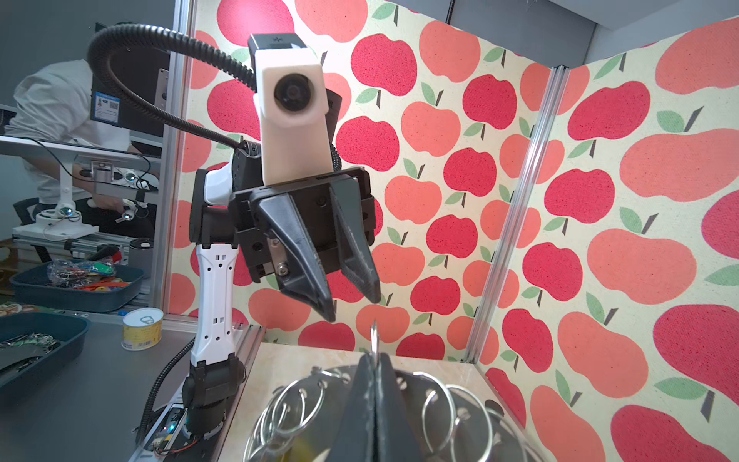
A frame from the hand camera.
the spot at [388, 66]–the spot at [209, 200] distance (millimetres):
570
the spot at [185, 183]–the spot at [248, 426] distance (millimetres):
584
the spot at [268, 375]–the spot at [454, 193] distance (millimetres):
715
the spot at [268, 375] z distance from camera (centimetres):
65
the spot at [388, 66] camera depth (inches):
29
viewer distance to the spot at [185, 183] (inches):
28
